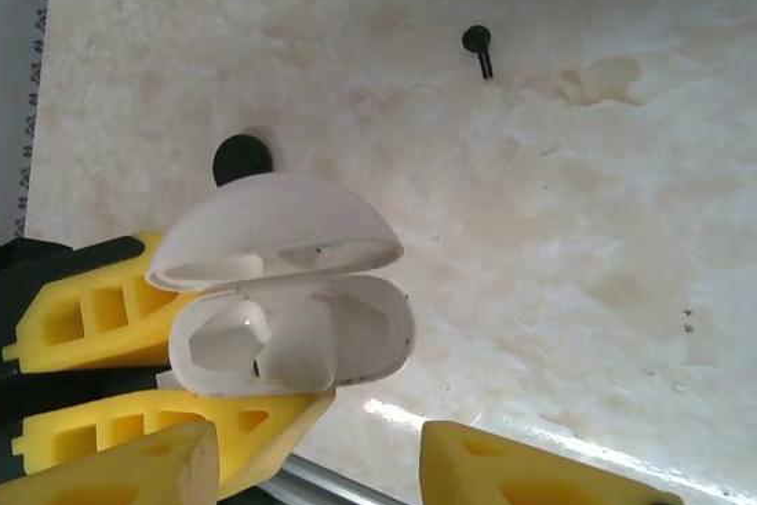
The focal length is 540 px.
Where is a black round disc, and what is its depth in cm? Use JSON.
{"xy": [243, 156], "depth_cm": 39.7}
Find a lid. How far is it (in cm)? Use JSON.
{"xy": [268, 225], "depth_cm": 9.4}
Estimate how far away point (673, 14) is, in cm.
27.9
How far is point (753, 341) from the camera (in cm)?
26.5
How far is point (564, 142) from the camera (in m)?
0.307
